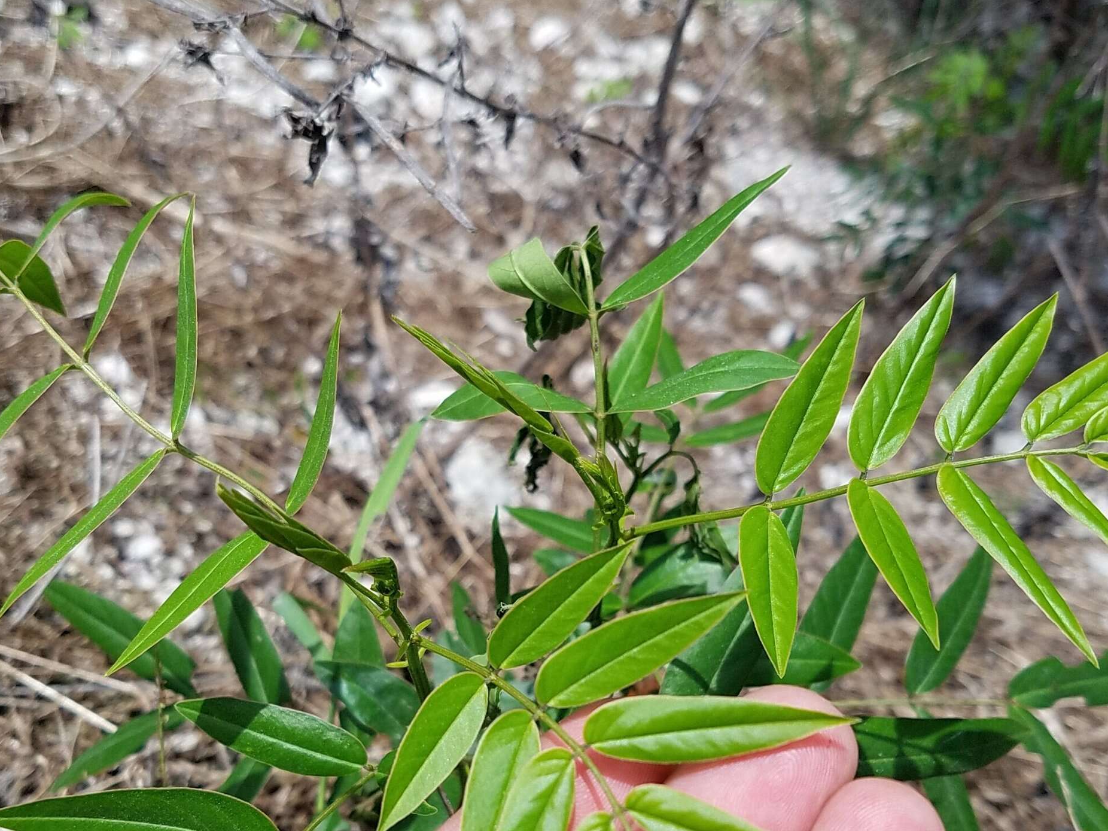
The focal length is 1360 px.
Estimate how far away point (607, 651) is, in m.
0.200
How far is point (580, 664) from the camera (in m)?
0.201
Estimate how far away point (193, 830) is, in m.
0.212
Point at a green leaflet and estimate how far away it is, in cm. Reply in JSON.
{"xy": [151, 825], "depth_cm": 20.8}
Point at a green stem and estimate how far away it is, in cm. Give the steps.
Position in the image: (843, 487)
Edge pixels: (626, 532), (1086, 451)
Span in the image = sqrt((1086 - 626)^2 + (532 - 451)^2) = 467 px
Physical span ≈ 6.9 cm
Depth = focal length * physical span / span in the image = 1360 * 6.9 / 467 = 20.1 cm
